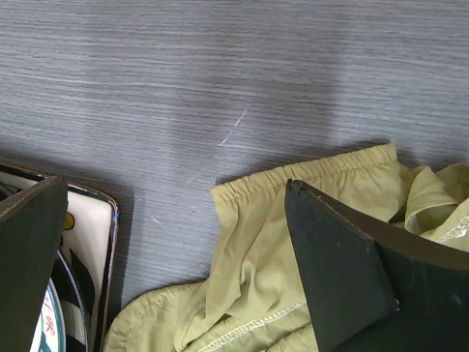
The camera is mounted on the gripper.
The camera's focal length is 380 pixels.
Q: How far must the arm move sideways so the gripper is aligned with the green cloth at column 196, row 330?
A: 12 mm to the right
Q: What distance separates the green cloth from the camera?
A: About 215 mm
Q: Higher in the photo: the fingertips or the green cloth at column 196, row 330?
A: The fingertips
